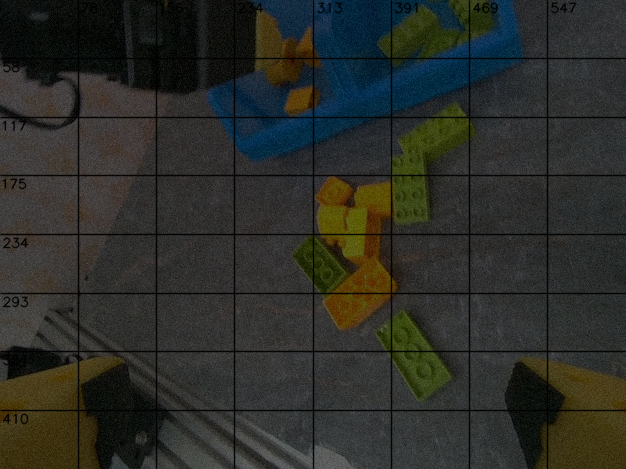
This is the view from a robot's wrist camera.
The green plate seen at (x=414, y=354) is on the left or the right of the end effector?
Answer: With the gripper as reference, the green plate seen at (x=414, y=354) sits to the right.
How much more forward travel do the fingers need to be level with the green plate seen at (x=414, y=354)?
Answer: Along where the gripper points, the separation between its tips and the green plate seen at (x=414, y=354) is 0.160 m.
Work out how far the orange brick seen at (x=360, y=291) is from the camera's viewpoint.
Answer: The range from the camera to the orange brick seen at (x=360, y=291) is 0.337 m.
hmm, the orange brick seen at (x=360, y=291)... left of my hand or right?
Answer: Relative to the gripper, the orange brick seen at (x=360, y=291) is on the right.
